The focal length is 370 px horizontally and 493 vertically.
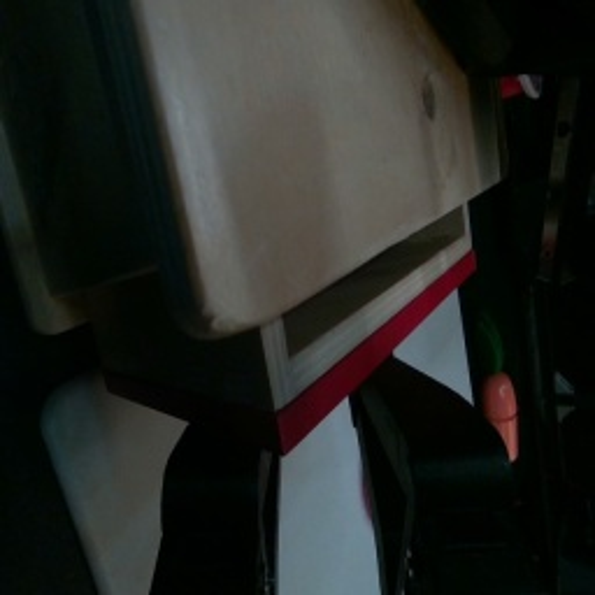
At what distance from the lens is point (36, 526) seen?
11.6 cm

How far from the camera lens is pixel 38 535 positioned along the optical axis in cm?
11.6

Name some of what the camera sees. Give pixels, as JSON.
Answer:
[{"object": "pale wooden box", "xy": [277, 163]}]

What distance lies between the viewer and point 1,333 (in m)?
0.109

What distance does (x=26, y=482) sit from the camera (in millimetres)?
114
